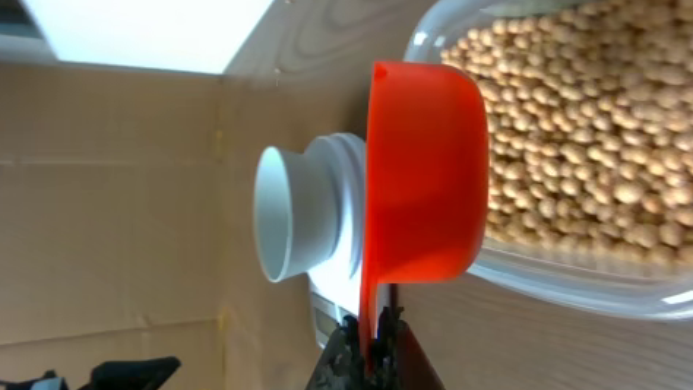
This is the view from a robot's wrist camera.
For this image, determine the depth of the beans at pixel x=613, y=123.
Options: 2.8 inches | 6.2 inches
6.2 inches
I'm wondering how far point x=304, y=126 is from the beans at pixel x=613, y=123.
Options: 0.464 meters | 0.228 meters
0.464 meters
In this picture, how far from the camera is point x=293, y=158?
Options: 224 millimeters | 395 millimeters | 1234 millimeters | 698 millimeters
395 millimeters
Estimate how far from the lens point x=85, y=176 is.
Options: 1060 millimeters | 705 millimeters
1060 millimeters
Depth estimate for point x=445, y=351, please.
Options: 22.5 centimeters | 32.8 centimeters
32.8 centimeters
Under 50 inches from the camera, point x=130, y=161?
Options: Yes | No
Yes
